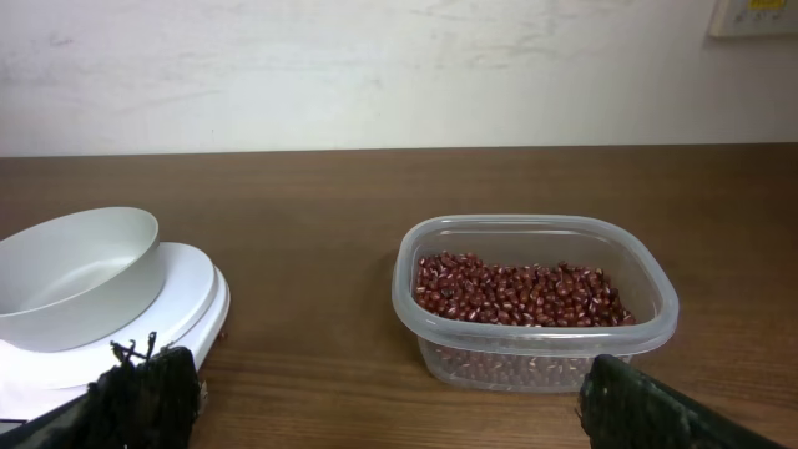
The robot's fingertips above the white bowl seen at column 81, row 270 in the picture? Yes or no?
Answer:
no
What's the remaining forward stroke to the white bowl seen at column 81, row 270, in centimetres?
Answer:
20.4cm
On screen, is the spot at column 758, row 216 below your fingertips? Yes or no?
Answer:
no
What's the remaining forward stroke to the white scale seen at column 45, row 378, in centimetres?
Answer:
11.2cm
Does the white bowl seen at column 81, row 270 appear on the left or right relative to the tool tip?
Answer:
left
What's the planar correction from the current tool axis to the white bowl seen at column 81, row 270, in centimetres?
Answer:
left: 25.4cm, then down: 9.7cm
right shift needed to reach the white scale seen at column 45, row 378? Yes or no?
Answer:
no
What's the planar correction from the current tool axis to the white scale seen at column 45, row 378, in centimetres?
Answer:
left: 21.7cm, then down: 11.9cm
